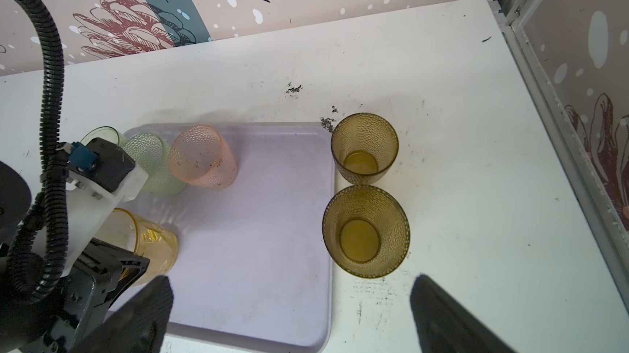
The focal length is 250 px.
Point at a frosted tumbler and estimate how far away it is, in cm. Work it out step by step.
Location: (216, 176)
Opposite edges: (197, 185), (212, 127)
Size in the image = √((212 - 197)² + (185 - 127)²) = 60 px
Real size ≈ 7.5 cm
Distance = focal length × real size / size in the image = 250 × 7.5 / 60 = 31.2 cm
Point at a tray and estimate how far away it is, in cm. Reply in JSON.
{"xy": [250, 274], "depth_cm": 31.5}
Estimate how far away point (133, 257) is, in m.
0.250
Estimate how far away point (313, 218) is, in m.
0.327
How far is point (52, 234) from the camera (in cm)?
15.2
